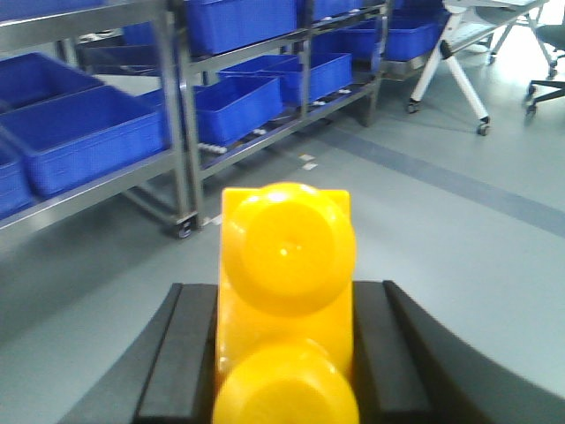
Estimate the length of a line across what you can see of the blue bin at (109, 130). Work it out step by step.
True size ≈ 41.2 cm
Edges: (24, 156), (157, 116)
Apparent size = sqrt((157 - 24)^2 + (156 - 116)^2) = 139 px
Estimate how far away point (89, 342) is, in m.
1.333
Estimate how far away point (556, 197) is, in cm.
202.7
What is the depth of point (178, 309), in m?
0.101
